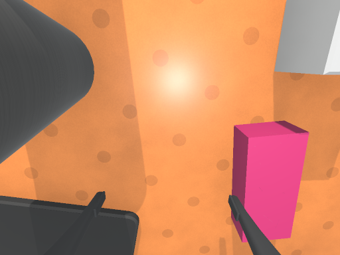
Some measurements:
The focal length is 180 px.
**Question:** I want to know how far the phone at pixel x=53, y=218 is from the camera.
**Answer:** 15 cm.

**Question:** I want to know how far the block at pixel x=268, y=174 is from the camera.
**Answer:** 12 cm.

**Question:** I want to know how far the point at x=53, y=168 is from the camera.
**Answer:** 14 cm.

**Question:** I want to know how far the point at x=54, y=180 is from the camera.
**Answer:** 15 cm.

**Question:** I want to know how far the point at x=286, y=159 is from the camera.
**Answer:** 12 cm.

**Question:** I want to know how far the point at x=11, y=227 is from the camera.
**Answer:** 15 cm.

